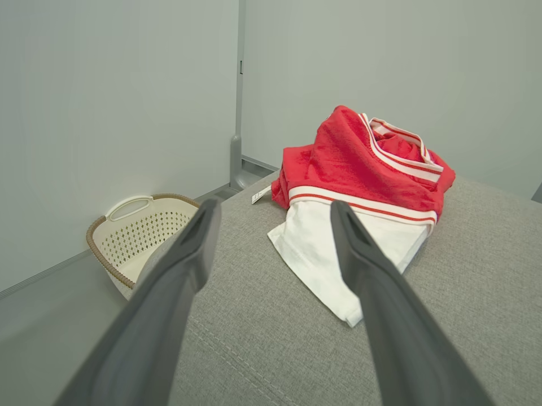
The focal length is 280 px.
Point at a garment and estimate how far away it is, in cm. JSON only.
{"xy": [368, 165], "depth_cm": 28.4}
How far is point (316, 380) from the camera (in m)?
0.191
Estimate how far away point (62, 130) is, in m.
0.482
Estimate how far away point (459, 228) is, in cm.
32.2
